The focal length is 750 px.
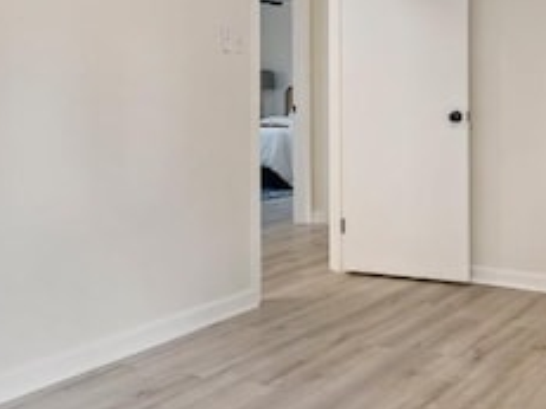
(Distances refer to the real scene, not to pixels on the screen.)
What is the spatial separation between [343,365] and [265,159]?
551 centimetres

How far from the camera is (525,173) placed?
13.7 ft

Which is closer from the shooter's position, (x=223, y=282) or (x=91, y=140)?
(x=91, y=140)

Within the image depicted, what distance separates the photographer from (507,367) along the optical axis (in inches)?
122

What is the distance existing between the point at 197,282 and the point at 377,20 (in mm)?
1908

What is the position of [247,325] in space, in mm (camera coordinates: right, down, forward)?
(-103, 573, 3843)

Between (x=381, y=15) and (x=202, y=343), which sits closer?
(x=202, y=343)

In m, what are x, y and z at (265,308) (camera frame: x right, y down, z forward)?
(-0.01, 0.53, 4.12)

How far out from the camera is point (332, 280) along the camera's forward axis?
467 cm

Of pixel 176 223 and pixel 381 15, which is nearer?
pixel 176 223

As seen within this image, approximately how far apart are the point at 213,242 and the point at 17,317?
1.05 meters

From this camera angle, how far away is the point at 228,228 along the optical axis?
3.94m

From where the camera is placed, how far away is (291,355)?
3388 millimetres

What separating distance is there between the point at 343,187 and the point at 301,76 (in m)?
1.90

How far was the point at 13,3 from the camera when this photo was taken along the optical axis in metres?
2.91

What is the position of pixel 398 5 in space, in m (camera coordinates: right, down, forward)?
(0.76, -1.20, 4.39)

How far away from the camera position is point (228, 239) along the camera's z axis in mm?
3952

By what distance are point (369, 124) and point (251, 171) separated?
955 millimetres

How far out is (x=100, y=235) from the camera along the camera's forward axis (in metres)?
3.34

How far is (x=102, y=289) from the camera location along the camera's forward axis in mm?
3382

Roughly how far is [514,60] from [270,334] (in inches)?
80.0
